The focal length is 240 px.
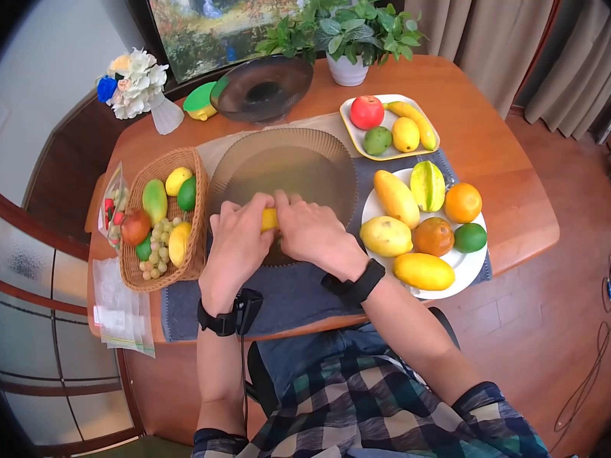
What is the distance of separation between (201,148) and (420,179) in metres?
0.498

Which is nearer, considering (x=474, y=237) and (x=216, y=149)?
(x=474, y=237)

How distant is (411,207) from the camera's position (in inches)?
14.25

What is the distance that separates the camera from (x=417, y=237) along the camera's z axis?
35.7cm

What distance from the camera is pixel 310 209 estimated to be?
33.1cm

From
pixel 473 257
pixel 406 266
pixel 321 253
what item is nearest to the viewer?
pixel 321 253

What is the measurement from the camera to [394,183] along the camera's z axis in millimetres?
365

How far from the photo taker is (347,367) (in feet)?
1.294

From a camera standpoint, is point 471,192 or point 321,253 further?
point 471,192

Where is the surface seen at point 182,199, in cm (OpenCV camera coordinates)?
(-24.8, -5.7, 42.8)

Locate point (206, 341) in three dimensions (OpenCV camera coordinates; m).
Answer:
(-0.141, 0.157, 0.282)

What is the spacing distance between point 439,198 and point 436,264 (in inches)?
4.99

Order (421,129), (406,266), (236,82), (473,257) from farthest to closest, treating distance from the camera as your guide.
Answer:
(236,82) → (421,129) → (473,257) → (406,266)

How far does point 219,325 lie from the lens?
0.263 m

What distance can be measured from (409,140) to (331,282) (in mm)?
316

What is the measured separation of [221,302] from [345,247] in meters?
0.165

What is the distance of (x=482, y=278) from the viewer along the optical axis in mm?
352

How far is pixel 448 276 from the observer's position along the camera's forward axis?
12.34 inches

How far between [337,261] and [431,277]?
0.157 m

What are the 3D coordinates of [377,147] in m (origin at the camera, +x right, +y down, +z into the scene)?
(0.139, -0.159, 0.424)

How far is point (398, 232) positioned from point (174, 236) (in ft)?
1.253

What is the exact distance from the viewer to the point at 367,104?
0.436 meters

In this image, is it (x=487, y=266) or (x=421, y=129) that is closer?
(x=487, y=266)
